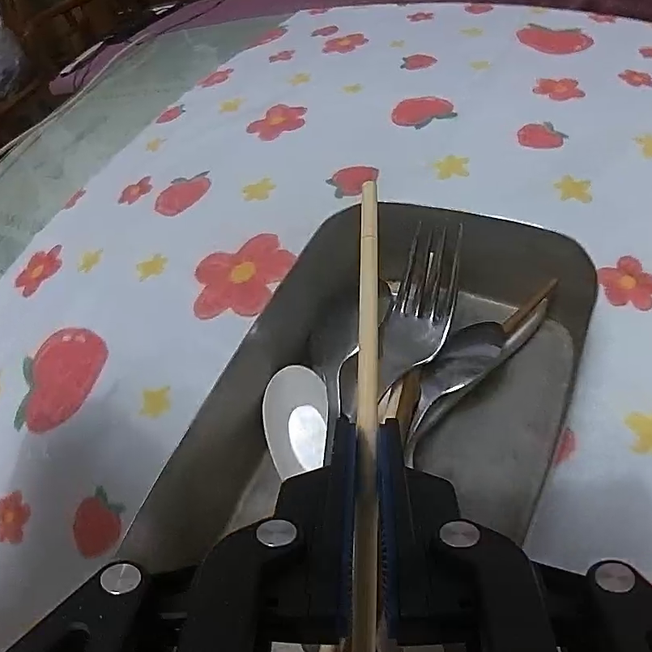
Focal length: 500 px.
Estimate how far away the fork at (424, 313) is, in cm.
21.3
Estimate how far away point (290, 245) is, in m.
0.303
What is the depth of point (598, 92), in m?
0.349
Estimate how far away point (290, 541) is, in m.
0.076
